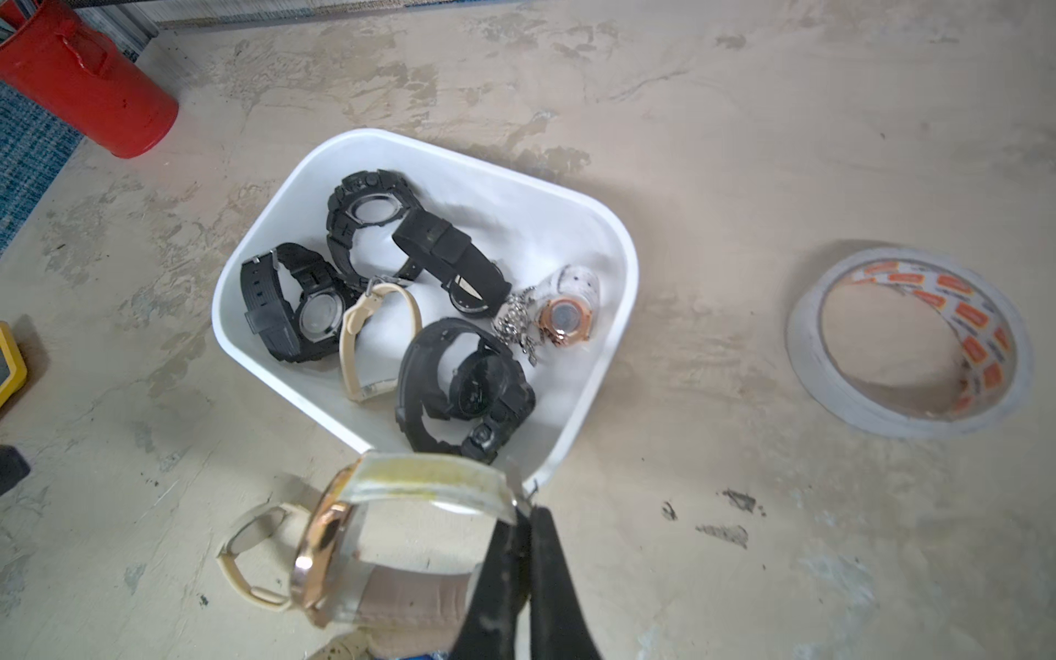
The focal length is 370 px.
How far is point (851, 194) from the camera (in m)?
0.246
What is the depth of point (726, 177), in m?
0.268
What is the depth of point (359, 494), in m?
0.096
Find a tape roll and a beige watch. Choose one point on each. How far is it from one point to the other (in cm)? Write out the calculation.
Tape roll: pixel (955, 294), depth ≈ 19.9 cm
Beige watch: pixel (379, 290), depth ≈ 25.6 cm
Difference across the image ≈ 33.2 cm
Depth difference = 25.6 − 19.9 = 5.7 cm
Straight-line distance = √(difference across the image² + depth difference²) = √(33.2² + 5.7²) = 33.7 cm
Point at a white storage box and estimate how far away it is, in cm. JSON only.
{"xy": [537, 225], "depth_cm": 24.7}
